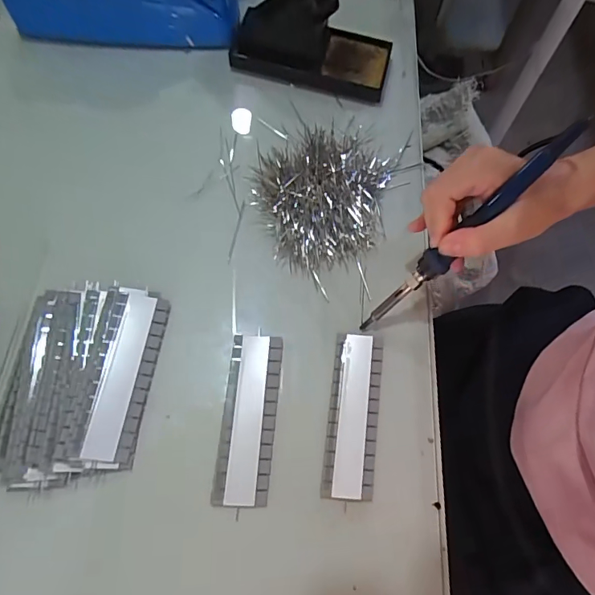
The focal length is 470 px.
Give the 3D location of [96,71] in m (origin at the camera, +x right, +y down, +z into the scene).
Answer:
(-0.194, -0.222, 0.491)

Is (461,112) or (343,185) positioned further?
(461,112)

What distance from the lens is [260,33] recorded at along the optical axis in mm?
485

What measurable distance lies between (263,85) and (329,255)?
203mm

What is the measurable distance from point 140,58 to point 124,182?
12.9cm

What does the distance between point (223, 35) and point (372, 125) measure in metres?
0.18

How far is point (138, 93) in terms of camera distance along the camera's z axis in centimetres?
49.3

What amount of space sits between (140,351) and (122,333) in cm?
1.9

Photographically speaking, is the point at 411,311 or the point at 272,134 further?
the point at 272,134

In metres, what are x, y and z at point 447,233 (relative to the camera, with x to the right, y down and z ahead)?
(0.113, -0.048, 0.338)

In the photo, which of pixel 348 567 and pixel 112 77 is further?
pixel 112 77

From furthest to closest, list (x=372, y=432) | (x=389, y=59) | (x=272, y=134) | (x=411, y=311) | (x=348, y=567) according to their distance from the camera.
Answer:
(x=389, y=59) > (x=272, y=134) > (x=411, y=311) > (x=372, y=432) > (x=348, y=567)

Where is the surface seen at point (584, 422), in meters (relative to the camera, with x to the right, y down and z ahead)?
(0.236, 0.103, 0.356)

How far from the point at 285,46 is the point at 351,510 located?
440mm

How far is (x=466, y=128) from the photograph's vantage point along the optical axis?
3.210 ft

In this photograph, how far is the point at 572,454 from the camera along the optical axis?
369mm

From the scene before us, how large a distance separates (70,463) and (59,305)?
0.12 m

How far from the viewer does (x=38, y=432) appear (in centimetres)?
34.3

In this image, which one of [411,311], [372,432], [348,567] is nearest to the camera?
[348,567]

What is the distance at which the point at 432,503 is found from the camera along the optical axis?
33.8cm

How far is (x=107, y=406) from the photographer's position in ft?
1.16

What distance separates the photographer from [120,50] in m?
0.50

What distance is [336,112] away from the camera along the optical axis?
486 millimetres
